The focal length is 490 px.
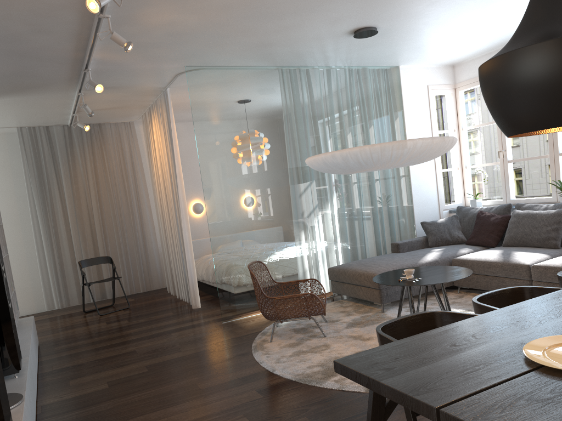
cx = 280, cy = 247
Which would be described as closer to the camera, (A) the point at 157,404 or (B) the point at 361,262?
(A) the point at 157,404

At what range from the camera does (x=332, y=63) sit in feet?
19.0

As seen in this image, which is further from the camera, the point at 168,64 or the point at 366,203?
the point at 366,203

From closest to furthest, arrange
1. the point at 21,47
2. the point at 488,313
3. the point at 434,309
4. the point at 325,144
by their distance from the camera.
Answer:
1. the point at 488,313
2. the point at 21,47
3. the point at 434,309
4. the point at 325,144

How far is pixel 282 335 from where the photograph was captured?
4.58 m

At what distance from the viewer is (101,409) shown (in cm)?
340

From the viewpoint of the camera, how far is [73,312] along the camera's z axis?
7.23 metres

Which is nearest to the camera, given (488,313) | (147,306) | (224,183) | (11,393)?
(488,313)

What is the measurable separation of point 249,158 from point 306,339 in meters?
2.20

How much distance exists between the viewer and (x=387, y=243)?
6356 millimetres

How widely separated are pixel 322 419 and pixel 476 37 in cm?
470

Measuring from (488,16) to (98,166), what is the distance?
18.7 feet

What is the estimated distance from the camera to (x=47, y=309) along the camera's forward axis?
24.0ft

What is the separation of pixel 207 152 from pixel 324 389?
3005mm

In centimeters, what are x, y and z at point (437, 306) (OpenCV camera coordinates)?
(158, 60, 491)

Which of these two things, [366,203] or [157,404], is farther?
[366,203]

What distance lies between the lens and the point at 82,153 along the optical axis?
7.40m

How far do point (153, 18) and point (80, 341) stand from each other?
3.50 metres

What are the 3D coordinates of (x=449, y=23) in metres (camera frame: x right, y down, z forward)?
(1.67, -2.22, 4.82)

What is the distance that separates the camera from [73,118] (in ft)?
22.6

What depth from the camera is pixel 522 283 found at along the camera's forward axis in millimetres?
4526

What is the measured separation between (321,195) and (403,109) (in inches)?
67.1

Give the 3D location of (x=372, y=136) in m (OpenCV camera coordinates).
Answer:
(1.16, -1.41, 6.18)
